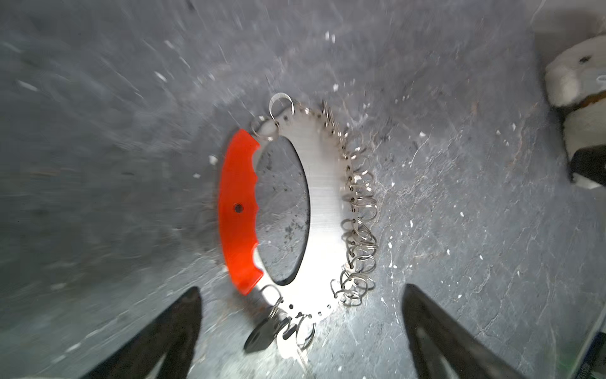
What's the sideways correction so the jaws line up with the small black oblong key at x=260, y=334?
Answer:
Roughly 3.1 cm left for the small black oblong key at x=260, y=334.
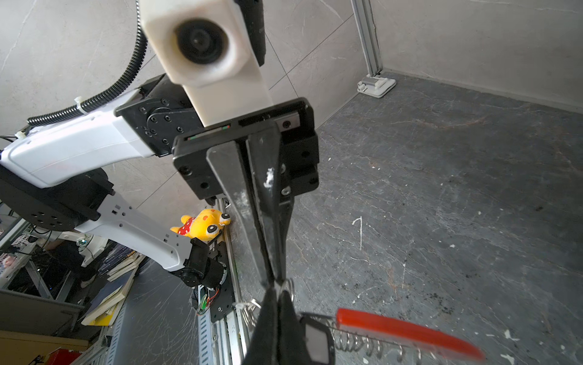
What's the sideways correction so the jaws line up with the fob at x=316, y=341?
Answer:
Roughly 1.2 cm right for the fob at x=316, y=341.
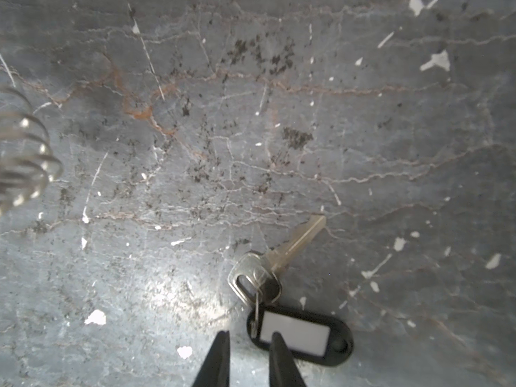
What's the sideways correction so the jaws line up with the silver key at x=291, y=245?
Answer:
Roughly 1.7 cm right for the silver key at x=291, y=245.
